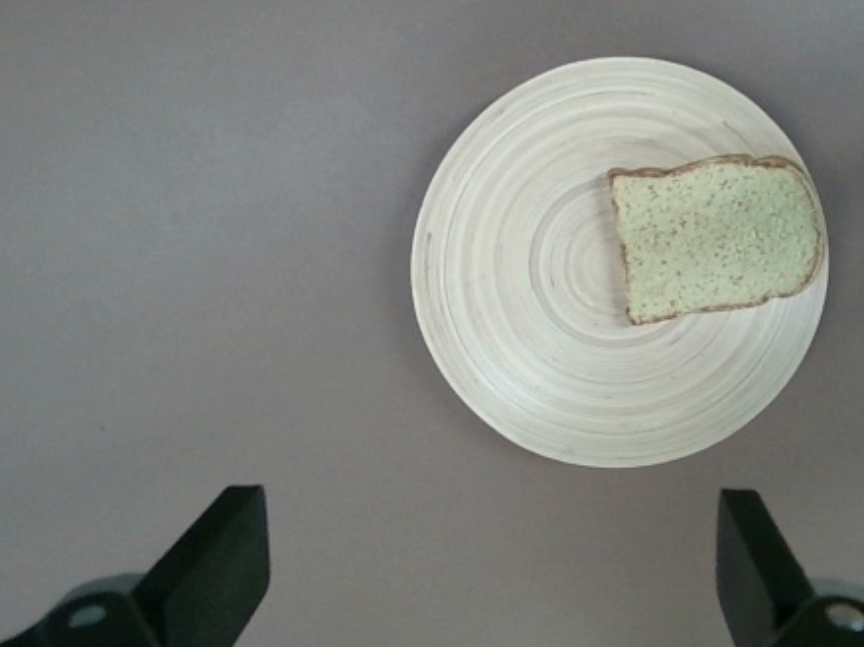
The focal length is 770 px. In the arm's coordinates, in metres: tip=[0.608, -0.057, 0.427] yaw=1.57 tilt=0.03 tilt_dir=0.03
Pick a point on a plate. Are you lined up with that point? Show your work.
Plate: pixel (517, 275)
Where the gripper would land: (527, 262)
Error right in the picture ≈ -0.008 m
Error up in the picture ≈ -0.009 m
Picture right, in the arm's axes = (cos(yaw), sin(yaw)) = (cos(1.57), sin(1.57)) = (0.001, 1.000)
Picture up, in the arm's axes = (-sin(yaw), cos(yaw)) = (-1.000, 0.001)
Move = error right · picture right + error up · picture up = -0.008 · (0.001, 1.000) + (-0.009) · (-1.000, 0.001) = (0.009, -0.008) m
Target = tip + move = (0.608, -0.057) + (0.009, -0.008) = (0.617, -0.065) m
Length of the move = √(0.009² + (-0.008)²) = 0.012 m
Lined up (within 0.02 m)? 0.012 < 0.02, so yes
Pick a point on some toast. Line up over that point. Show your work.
Toast: pixel (717, 237)
Where the gripper would land: (527, 262)
Error right in the picture ≈ 0.138 m
Error up in the picture ≈ 0.020 m
Picture right, in the arm's axes = (cos(yaw), sin(yaw)) = (cos(1.57), sin(1.57)) = (0.001, 1.000)
Picture up, in the arm's axes = (-sin(yaw), cos(yaw)) = (-1.000, 0.001)
Move = error right · picture right + error up · picture up = 0.138 · (0.001, 1.000) + 0.020 · (-1.000, 0.001) = (-0.020, 0.138) m
Target = tip + move = (0.608, -0.057) + (-0.020, 0.138) = (0.588, 0.081) m
Length of the move = √((-0.020)² + 0.138²) = 0.139 m
Already lined up (within 0.02 m)? 0.139 ≥ 0.02, so no
